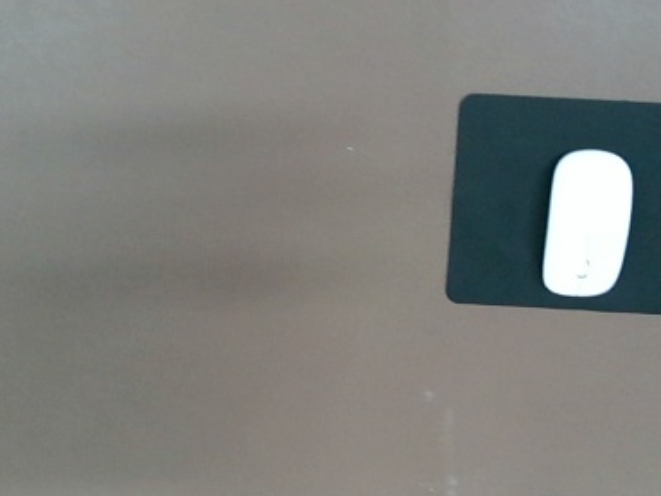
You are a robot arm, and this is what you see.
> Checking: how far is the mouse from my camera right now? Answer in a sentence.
The mouse has a depth from the camera of 51.5 centimetres.
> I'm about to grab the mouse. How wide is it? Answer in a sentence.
In reality, the mouse is 6.1 centimetres wide.
